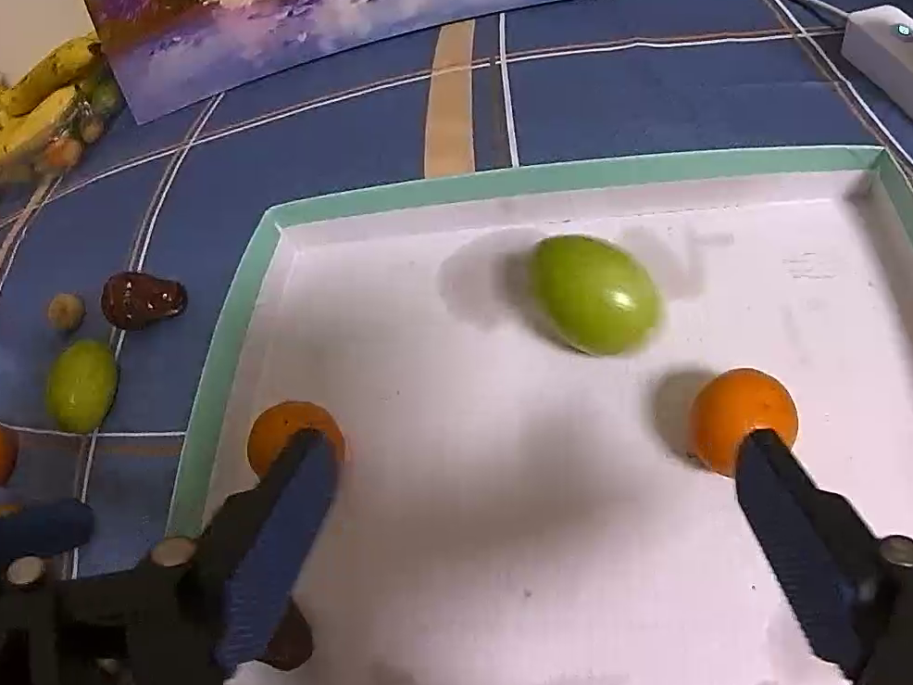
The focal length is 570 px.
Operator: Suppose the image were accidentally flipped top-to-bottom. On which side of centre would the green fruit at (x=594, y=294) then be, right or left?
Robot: right
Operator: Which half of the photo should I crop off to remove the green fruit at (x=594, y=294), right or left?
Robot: right
